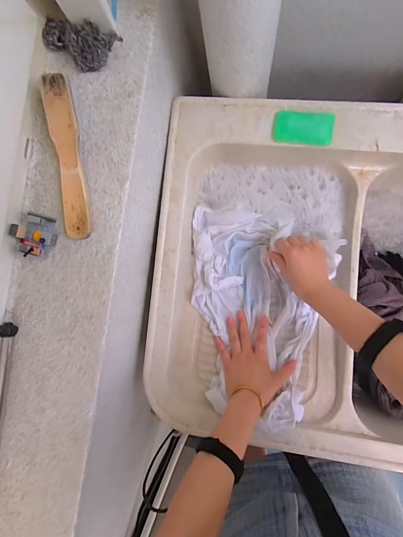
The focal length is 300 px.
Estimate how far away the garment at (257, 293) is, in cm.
56.0
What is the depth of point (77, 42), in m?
0.39
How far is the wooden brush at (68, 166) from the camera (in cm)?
39.6
